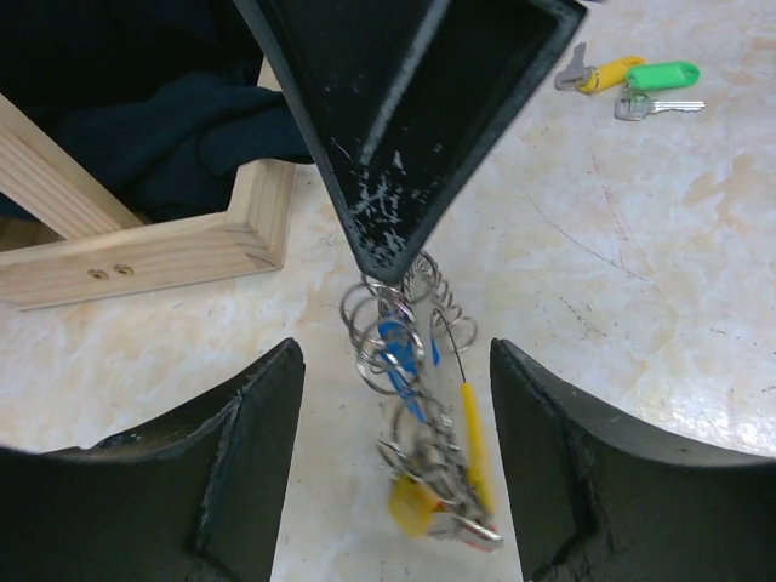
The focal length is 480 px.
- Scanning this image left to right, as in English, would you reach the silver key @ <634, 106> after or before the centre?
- After
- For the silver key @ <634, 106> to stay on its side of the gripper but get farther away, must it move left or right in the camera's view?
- Right
